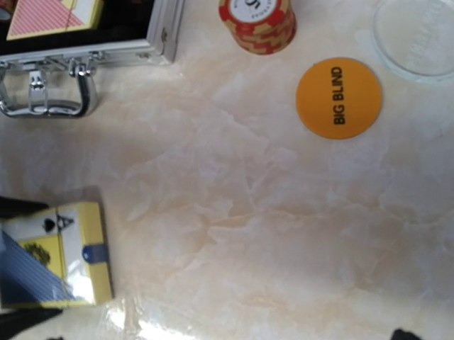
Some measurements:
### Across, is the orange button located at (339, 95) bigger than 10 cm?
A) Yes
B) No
B

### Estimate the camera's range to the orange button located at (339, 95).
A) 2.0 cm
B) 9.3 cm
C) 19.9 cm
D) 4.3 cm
C

